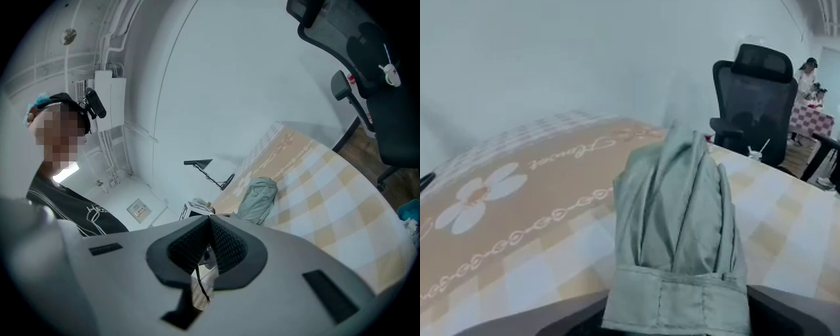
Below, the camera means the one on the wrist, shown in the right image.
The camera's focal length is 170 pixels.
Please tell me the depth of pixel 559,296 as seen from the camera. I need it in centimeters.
Its depth is about 10 cm.
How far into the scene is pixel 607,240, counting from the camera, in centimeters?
Around 14 cm.
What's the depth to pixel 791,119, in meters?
Depth: 1.57 m.
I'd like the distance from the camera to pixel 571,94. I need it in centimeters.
It's roughly 78 cm from the lens.
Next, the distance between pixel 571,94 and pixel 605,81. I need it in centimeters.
Just about 17 cm.
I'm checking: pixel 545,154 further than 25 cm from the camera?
Yes
